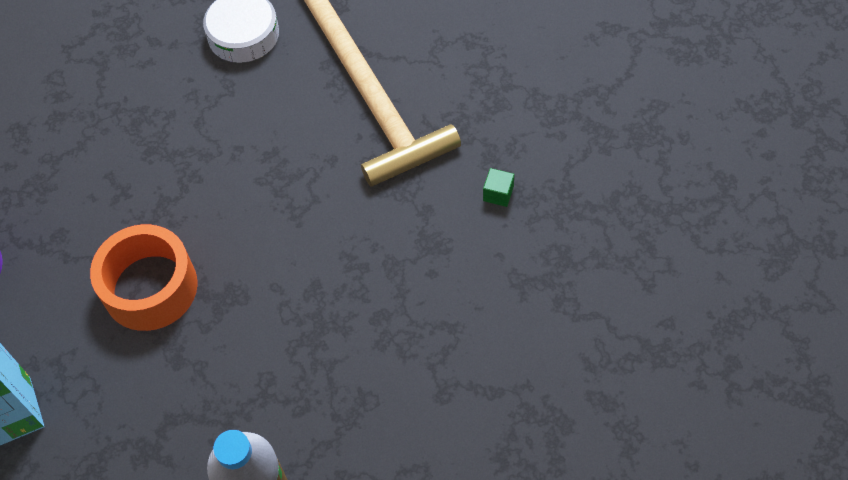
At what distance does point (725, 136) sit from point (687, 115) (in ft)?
0.159

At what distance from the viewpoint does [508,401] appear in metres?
1.133

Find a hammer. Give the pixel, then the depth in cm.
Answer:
(381, 106), 128.3 cm

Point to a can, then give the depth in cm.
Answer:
(241,29), 133.3 cm

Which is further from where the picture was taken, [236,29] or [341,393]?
[236,29]

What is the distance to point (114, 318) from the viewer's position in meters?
1.188

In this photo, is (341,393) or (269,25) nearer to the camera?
(341,393)

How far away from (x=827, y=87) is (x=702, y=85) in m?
0.139

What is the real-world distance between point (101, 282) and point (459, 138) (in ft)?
1.339

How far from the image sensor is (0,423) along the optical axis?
3.599 ft

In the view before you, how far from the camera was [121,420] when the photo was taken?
1140 mm

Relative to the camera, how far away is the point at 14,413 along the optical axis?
1.093m

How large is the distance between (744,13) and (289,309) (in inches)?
25.20

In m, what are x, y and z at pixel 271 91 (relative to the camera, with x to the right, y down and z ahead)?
(-0.176, -0.172, 1.331)

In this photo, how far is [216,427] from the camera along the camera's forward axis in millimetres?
1132

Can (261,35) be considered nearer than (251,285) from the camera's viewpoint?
No

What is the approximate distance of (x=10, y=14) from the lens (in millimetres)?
1405

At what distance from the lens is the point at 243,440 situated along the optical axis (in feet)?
3.153

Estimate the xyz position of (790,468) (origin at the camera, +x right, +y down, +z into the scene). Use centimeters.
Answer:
(34.6, 21.6, 108.8)
